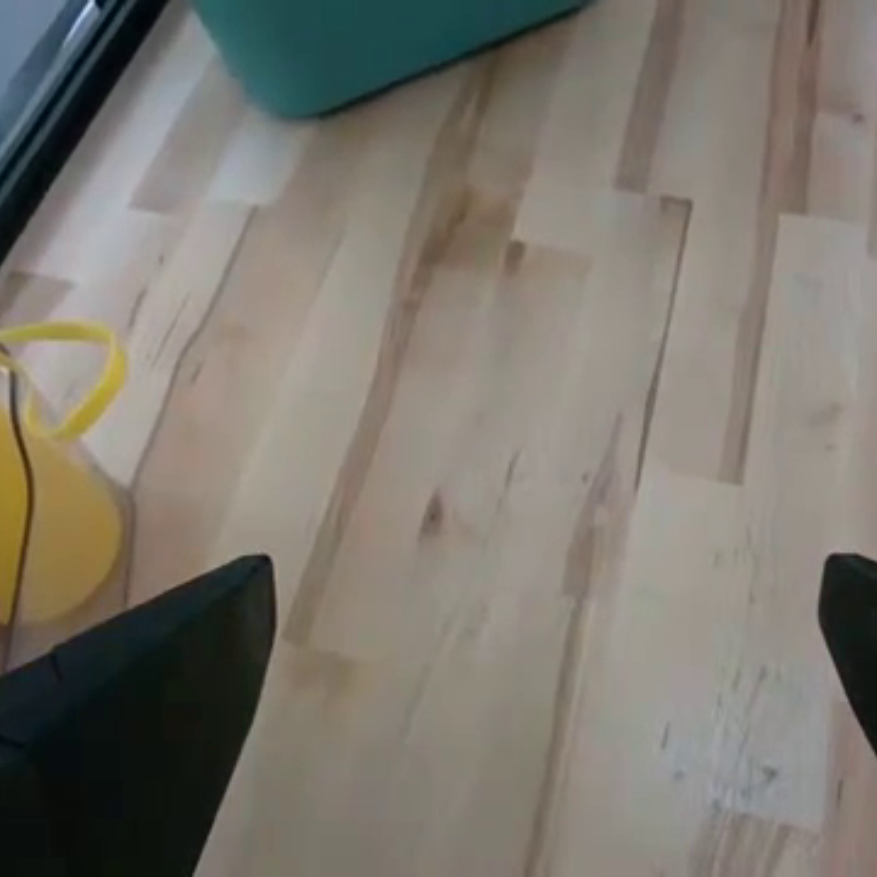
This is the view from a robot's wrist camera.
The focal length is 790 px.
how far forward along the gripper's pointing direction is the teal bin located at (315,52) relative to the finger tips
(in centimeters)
36.0 cm

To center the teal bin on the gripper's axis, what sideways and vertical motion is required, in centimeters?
9.8 cm to the left / 10.9 cm up

